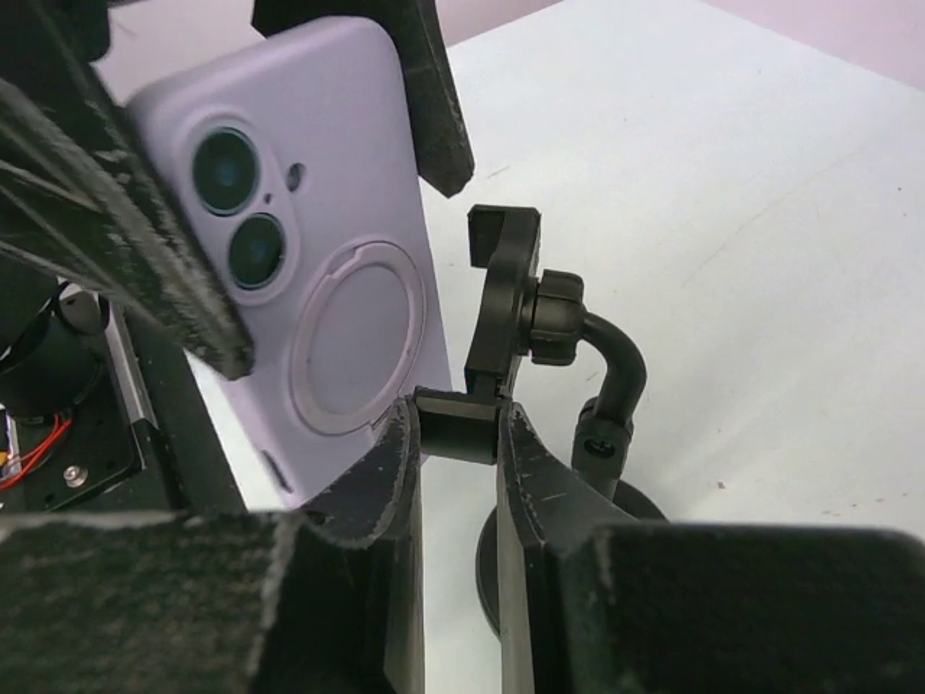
Relative to the gripper, the phone @ (311, 246) is on the left.
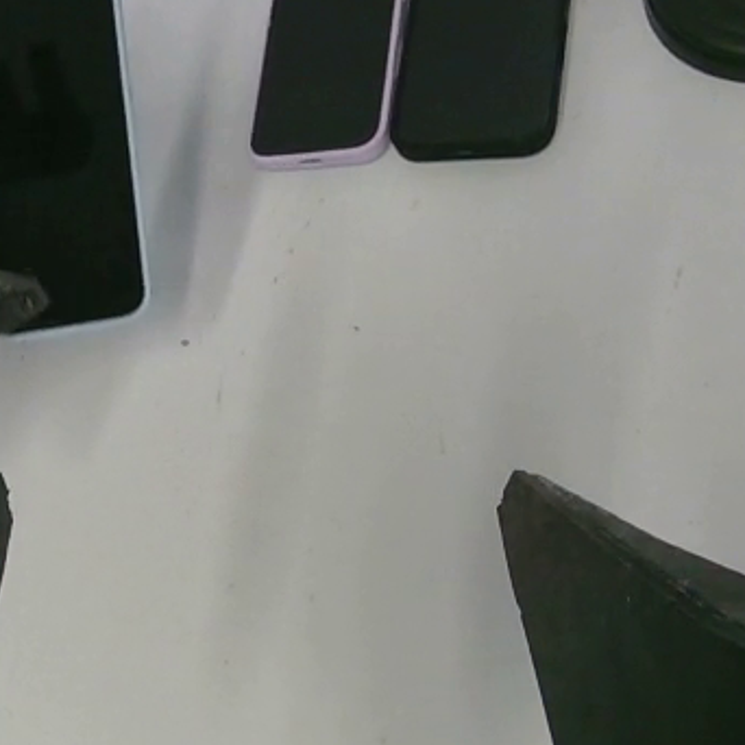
Relative to the gripper, the lilac-cased phone @ (334, 31) is on the right.
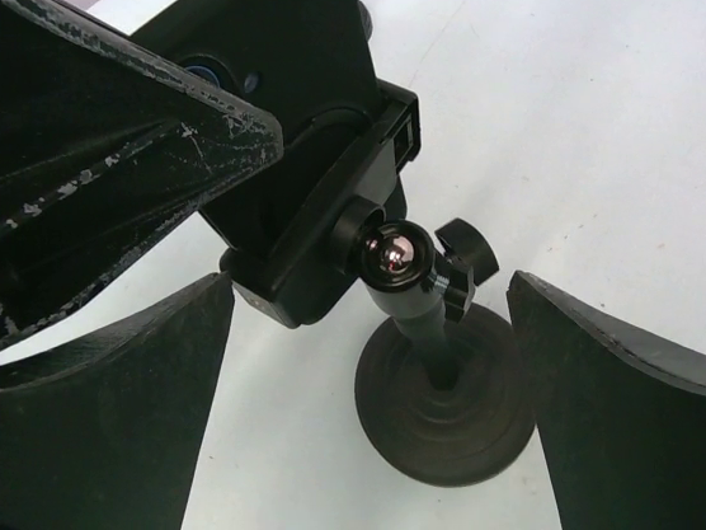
Relative to the gripper, the phone stand @ (450, 397) is on the right.
